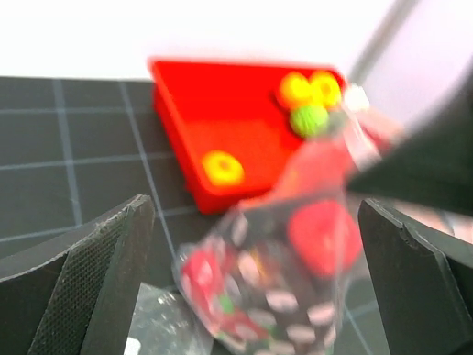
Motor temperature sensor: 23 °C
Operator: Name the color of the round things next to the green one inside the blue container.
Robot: The container is red, not blue, and the round things next to the green one in it are yellow-orange.
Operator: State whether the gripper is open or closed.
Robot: It is open.
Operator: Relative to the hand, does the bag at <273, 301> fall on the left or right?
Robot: Right
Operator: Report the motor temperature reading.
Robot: 23 °C
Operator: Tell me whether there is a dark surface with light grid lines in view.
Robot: Yes, there is.
